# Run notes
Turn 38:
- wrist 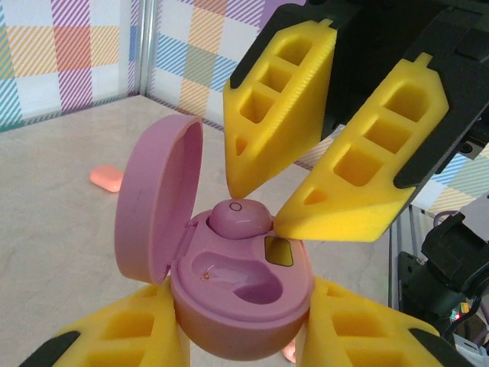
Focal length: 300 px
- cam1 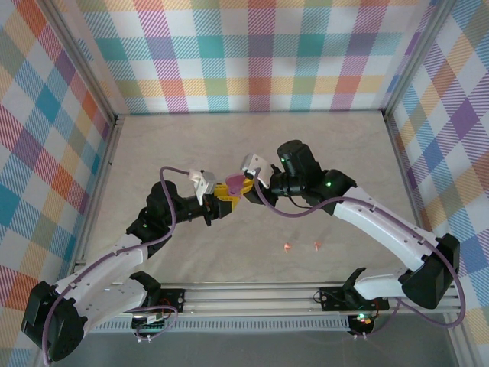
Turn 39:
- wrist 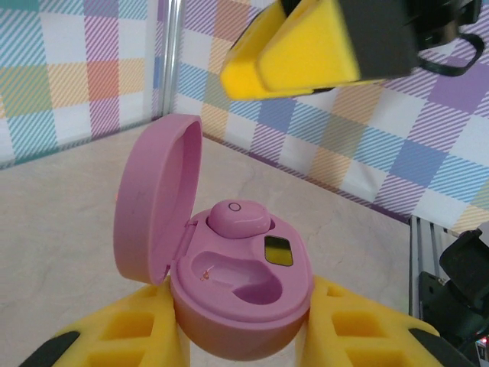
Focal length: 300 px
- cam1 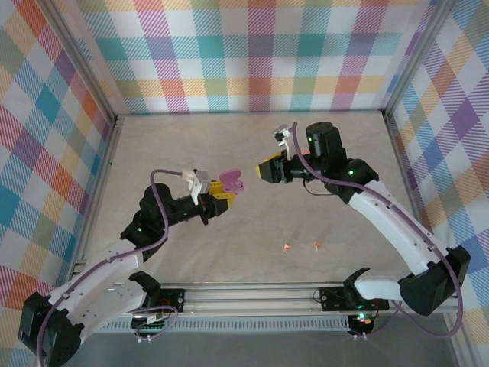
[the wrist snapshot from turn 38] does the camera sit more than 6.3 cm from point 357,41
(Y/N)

Y

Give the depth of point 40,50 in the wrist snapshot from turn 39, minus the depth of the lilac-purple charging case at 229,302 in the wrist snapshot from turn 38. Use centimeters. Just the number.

47.7

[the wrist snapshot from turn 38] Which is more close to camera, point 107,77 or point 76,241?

point 76,241

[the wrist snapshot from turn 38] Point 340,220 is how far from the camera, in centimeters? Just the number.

8.6

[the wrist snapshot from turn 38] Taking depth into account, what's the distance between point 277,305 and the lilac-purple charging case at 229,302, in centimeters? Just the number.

1.1

